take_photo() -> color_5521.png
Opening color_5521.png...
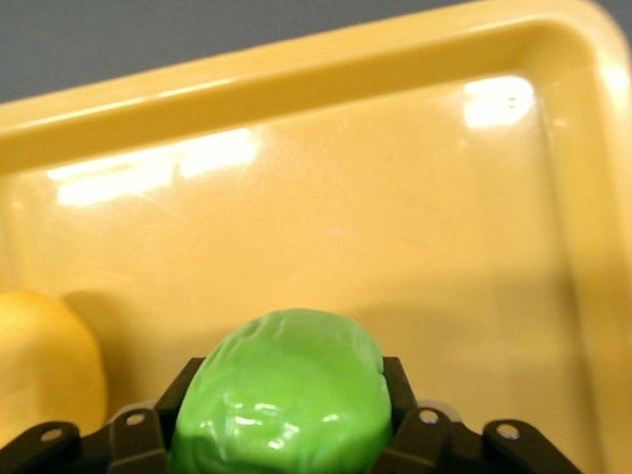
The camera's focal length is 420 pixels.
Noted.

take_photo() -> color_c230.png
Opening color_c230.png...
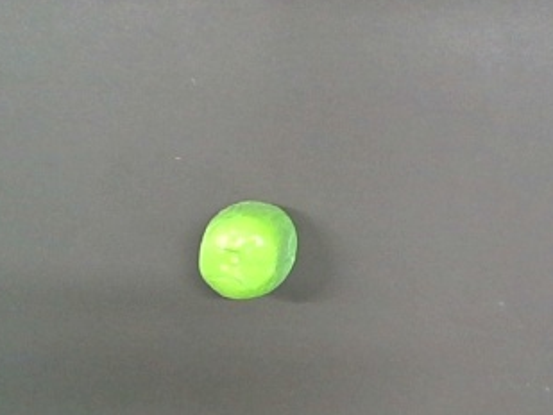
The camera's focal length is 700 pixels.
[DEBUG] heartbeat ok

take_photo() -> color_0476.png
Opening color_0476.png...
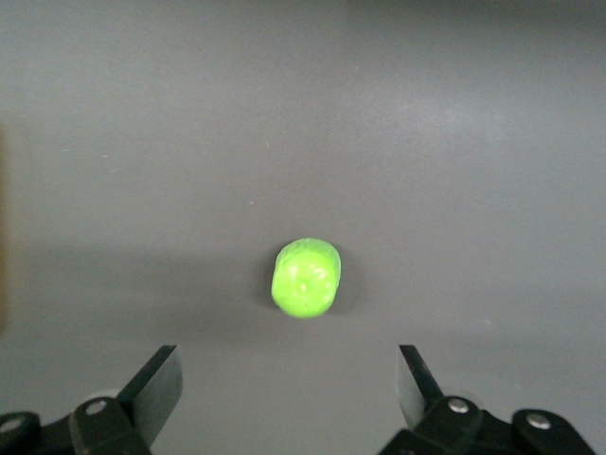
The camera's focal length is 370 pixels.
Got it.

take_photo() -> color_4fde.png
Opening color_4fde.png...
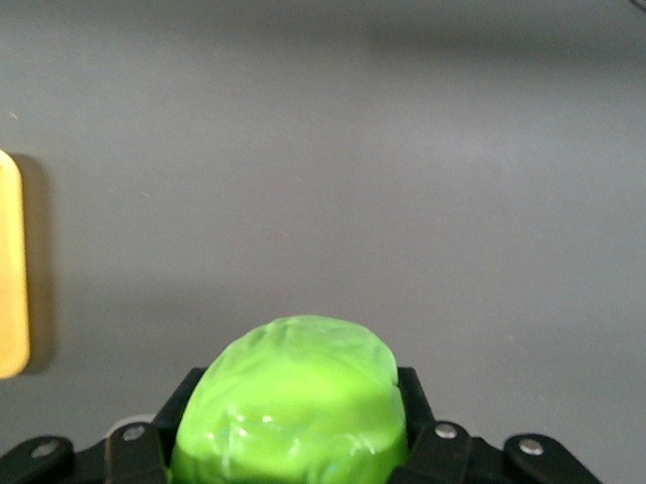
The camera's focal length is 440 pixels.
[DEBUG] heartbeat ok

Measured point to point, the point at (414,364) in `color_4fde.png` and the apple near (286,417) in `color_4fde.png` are 43.4 centimeters apart.
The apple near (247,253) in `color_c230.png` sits 51.4 centimeters from the camera.
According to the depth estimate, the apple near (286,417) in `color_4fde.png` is 12.3 centimeters from the camera.
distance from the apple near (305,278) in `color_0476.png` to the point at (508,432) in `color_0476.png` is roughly 24.1 centimeters
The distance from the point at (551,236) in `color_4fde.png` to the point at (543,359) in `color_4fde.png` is 14.9 centimeters.
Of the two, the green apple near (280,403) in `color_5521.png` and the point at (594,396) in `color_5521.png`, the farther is the point at (594,396) in `color_5521.png`.
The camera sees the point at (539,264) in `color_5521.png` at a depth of 20.0 centimeters.
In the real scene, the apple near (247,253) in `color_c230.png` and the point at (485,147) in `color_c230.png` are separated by 20.6 centimeters, point to point.
